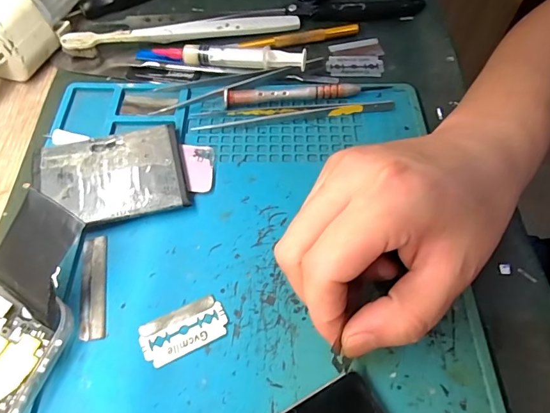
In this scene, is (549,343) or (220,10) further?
(220,10)

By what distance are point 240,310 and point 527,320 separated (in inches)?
5.59

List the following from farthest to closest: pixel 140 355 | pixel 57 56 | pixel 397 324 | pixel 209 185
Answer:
pixel 57 56, pixel 209 185, pixel 140 355, pixel 397 324

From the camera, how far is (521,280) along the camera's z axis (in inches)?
8.49

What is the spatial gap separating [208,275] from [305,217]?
68 mm

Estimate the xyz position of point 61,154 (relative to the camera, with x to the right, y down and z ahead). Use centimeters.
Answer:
(-13.1, -3.2, 24.0)

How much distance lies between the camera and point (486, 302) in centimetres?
21.1

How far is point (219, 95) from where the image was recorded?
0.915 feet

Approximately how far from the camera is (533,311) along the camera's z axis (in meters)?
0.207

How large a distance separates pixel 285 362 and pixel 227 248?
0.067 metres

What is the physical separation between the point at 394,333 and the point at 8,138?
272 millimetres

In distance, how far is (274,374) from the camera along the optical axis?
0.613 feet

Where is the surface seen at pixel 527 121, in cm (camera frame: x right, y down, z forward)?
(12.6, -4.2, 20.9)

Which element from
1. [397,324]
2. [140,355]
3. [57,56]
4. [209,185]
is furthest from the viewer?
[57,56]

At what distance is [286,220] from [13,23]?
0.231 m

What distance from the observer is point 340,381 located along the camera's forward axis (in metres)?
0.179

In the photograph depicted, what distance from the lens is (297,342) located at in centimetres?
19.5

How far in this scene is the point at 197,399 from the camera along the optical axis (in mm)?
179

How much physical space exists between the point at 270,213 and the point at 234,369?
0.288ft

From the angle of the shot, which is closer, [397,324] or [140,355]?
[397,324]

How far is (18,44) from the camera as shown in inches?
10.71

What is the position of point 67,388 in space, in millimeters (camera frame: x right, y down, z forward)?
(-97, 84, 180)

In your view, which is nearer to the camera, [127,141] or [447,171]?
[447,171]
